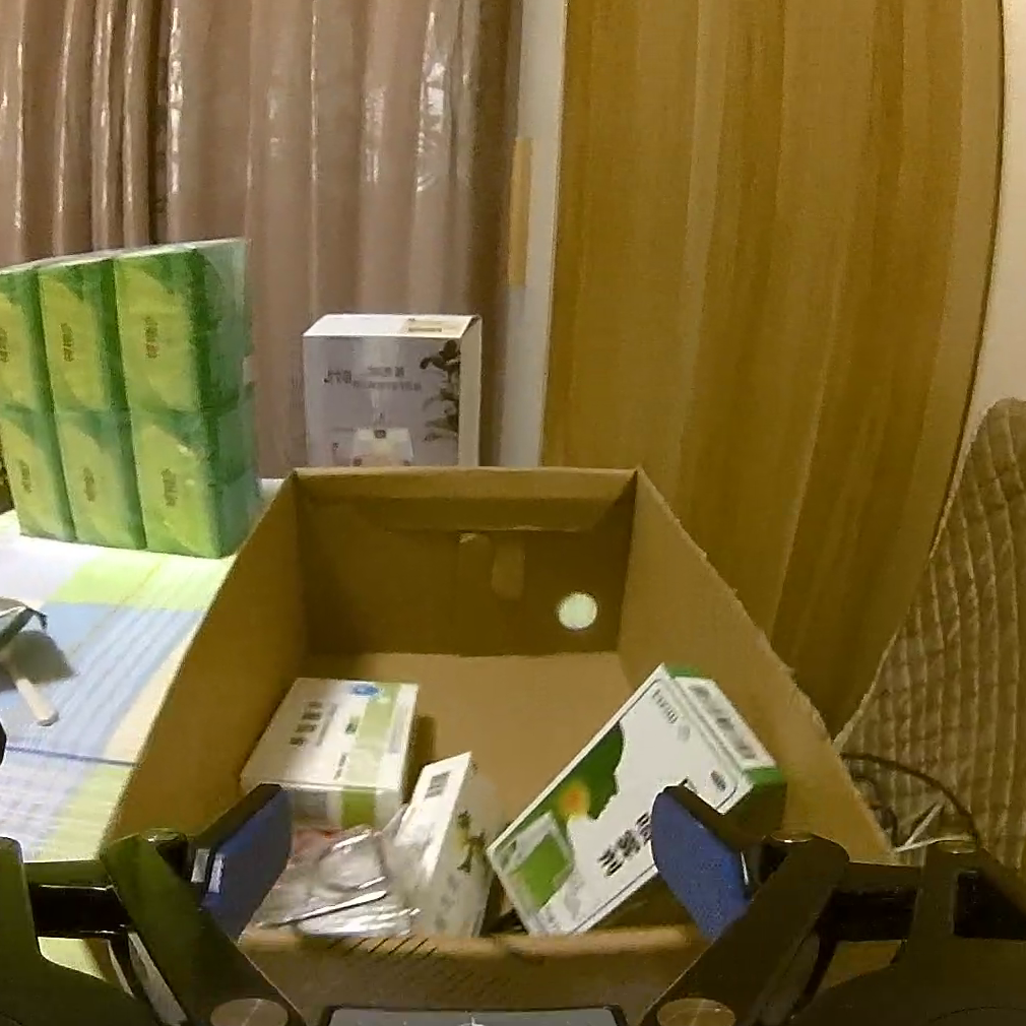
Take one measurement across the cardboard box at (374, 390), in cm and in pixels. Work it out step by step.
Real size ≈ 14.7 cm
Endpoints: (305, 390), (481, 390)
Apparent size = 481 - 305 = 176 px
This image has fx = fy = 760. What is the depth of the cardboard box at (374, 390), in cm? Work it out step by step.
Distance = focal length * real size / apparent size = 760 * 14.7 / 176 = 63.5 cm
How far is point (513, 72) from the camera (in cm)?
123.5
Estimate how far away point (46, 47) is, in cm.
111.6
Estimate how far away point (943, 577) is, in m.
0.69
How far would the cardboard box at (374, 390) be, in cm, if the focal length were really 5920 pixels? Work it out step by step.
Distance = focal length * real size / apparent size = 5920 * 14.7 / 176 = 494.5 cm
